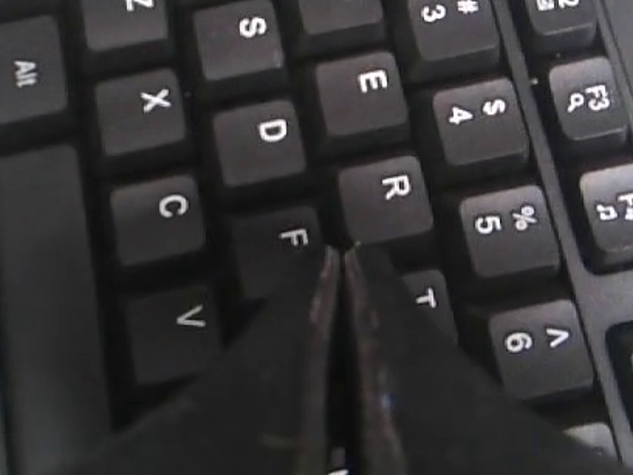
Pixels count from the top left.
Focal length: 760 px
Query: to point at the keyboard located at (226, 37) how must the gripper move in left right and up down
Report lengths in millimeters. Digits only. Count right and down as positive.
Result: [-20, -41]
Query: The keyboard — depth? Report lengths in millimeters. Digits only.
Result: 135
